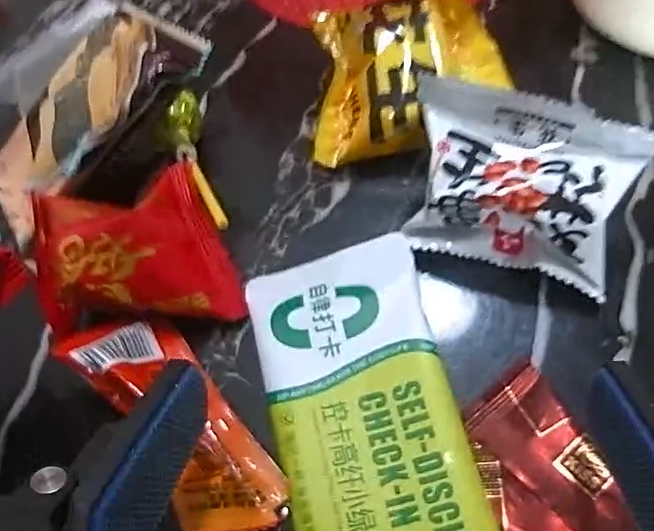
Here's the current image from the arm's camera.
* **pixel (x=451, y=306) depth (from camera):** 6.4 inches.
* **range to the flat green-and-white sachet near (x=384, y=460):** 5.2 inches.
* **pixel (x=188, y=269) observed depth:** 6.1 inches.
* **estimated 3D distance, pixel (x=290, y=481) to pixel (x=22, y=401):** 3.8 inches.
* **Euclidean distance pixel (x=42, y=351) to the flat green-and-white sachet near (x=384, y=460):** 4.8 inches.
